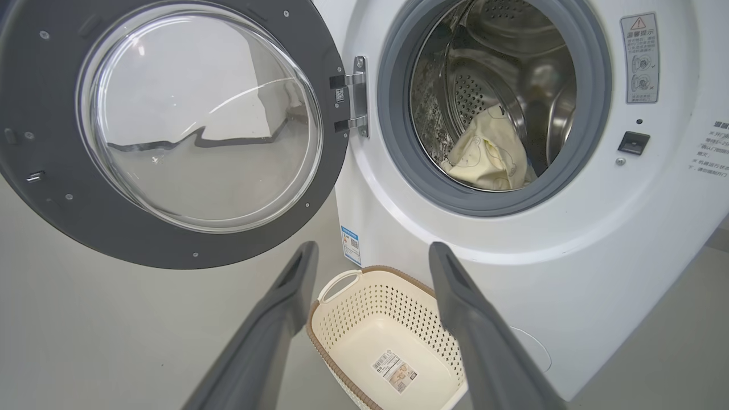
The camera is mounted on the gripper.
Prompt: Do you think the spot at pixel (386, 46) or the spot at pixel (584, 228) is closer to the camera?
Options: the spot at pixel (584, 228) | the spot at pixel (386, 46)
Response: the spot at pixel (584, 228)

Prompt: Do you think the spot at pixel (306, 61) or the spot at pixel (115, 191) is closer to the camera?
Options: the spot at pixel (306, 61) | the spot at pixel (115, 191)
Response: the spot at pixel (115, 191)

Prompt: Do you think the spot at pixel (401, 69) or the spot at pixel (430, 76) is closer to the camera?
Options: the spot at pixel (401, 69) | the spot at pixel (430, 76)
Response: the spot at pixel (401, 69)

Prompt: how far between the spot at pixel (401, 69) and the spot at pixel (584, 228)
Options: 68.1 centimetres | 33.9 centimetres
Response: 33.9 centimetres

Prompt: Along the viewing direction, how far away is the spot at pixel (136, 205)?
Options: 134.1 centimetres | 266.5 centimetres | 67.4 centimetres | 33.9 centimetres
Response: 33.9 centimetres

